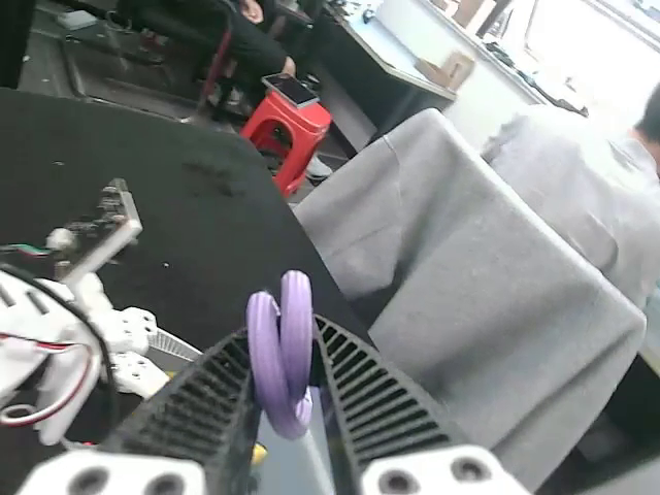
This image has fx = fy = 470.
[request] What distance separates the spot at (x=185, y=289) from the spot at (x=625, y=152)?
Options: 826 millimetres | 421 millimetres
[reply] 826 millimetres
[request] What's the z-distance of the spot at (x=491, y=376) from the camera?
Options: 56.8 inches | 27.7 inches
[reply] 27.7 inches
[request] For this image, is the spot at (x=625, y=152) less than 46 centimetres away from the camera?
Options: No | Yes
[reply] No
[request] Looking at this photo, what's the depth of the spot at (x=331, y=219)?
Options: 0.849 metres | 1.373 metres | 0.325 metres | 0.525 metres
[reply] 0.849 metres
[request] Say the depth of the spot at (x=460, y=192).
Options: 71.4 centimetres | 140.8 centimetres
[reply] 71.4 centimetres
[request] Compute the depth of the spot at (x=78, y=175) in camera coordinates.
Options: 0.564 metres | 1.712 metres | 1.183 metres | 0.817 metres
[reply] 0.564 metres
